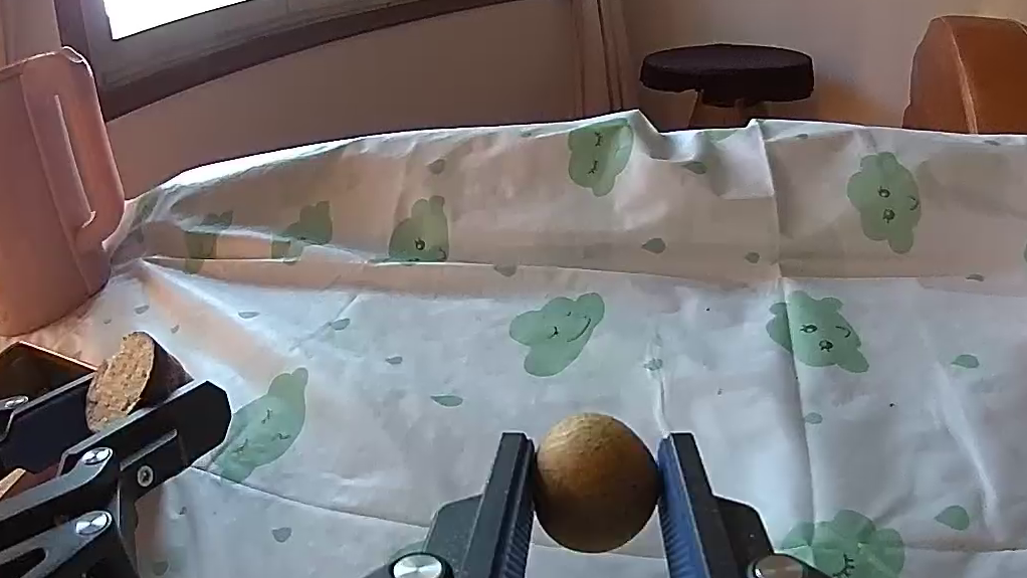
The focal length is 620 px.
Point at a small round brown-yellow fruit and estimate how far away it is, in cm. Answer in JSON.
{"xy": [596, 491], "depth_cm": 10.6}
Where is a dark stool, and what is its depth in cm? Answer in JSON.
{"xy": [736, 82], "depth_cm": 185.4}
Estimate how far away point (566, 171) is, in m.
0.378
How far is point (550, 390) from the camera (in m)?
0.262
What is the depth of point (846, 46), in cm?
206.7
